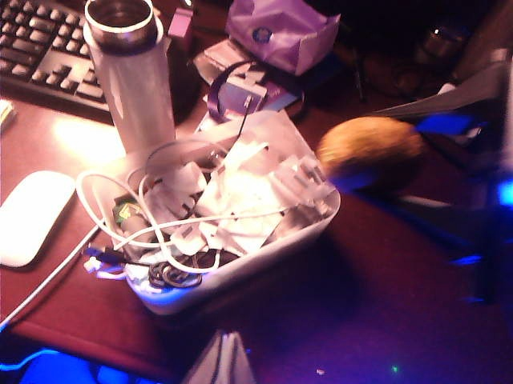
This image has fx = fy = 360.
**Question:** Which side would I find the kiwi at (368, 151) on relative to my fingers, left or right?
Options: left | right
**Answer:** right

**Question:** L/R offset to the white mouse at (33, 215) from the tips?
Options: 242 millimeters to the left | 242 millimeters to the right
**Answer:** 242 millimeters to the left

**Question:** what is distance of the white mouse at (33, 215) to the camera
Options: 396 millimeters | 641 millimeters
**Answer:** 396 millimeters

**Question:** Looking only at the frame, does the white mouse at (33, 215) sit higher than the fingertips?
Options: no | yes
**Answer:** yes

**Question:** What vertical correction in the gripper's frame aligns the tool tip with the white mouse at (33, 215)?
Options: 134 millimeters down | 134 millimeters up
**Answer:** 134 millimeters down

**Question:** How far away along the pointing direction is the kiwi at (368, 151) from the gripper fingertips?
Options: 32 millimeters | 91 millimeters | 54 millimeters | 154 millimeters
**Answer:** 154 millimeters

